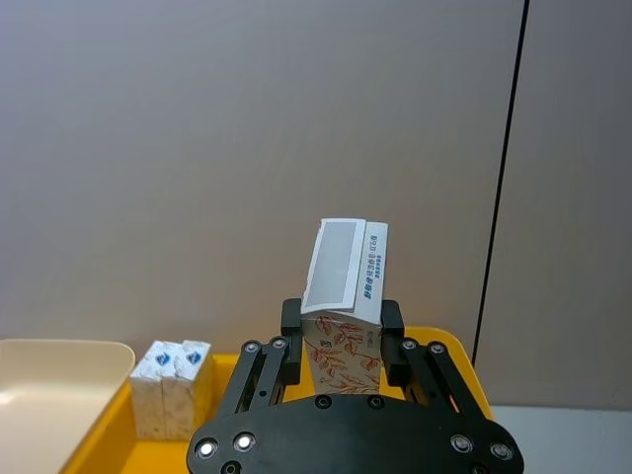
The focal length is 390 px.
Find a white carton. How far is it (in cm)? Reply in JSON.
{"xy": [341, 306], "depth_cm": 15.6}
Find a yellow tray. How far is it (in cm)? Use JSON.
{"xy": [111, 449], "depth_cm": 40.1}
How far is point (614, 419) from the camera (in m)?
0.467
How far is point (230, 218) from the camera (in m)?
0.419
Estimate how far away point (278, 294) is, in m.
0.454
